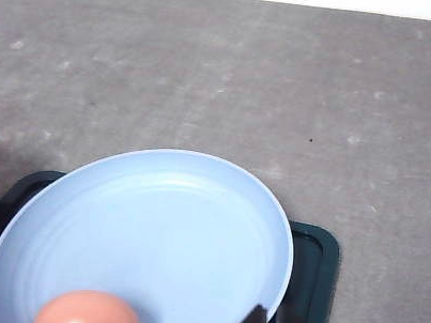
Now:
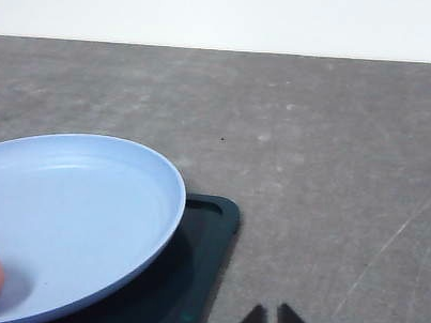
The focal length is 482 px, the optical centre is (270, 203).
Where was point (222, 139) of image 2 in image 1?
[312, 141]
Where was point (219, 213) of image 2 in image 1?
[320, 249]
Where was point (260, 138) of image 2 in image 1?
[350, 141]
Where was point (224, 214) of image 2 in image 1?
[324, 251]
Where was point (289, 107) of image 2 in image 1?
[377, 96]
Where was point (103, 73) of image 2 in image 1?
[180, 38]
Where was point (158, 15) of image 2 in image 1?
out of view
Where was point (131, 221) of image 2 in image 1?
[237, 258]
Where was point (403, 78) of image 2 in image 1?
out of view
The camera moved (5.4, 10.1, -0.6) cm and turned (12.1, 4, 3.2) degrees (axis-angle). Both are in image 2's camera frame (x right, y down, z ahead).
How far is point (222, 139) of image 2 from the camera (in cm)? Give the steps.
Same point in image 1: (312, 141)
Lens distortion: small
With the camera's turn undone = (312, 141) rotated by (-12.1, -4, -3.2) degrees = (277, 242)
Parallax in y = 242 - 139 = 103 px
Pixels from centre = 242 - 203 = 39 px
Depth = (focal length × move down - pixels from centre × move ahead) / parallax = (482 × 10.1 - 39 × (-0.6)) / 103 = (4868.2 - (-23.4)) / 103 = 4891.6 / 103 = 47.5 cm
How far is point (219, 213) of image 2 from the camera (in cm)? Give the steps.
Same point in image 1: (320, 249)
Lens distortion: small
With the camera's turn undone = (320, 249) rotated by (-12.1, -4, -3.2) degrees = (293, 353)
Parallax in y = 353 - 213 = 140 px
Pixels from centre = 353 - 203 = 150 px
Depth = (focal length × move down - pixels from centre × move ahead) / parallax = (482 × 10.1 - 150 × (-0.6)) / 140 = (4868.2 - (-90)) / 140 = 4958.2 / 140 = 35.4 cm
